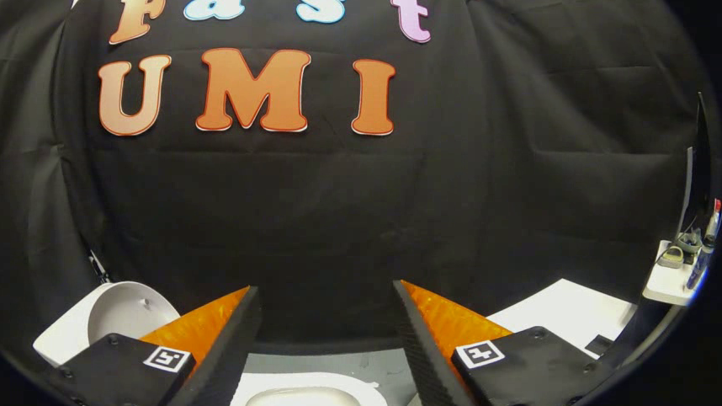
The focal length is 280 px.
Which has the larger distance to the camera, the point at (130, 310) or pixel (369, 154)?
Pixel (369, 154)
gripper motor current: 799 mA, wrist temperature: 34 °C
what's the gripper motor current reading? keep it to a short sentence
the gripper motor current is 799 mA.
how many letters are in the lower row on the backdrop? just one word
three
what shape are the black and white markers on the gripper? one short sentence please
the markers are square.
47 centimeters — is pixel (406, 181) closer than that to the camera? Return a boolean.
False
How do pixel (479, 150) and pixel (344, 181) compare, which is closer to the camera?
Pixel (344, 181)
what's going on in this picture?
a gripper with two orange and black fingers is in front of a black cloth backdrop with colourful letters on it, with some white objects around the bottom.
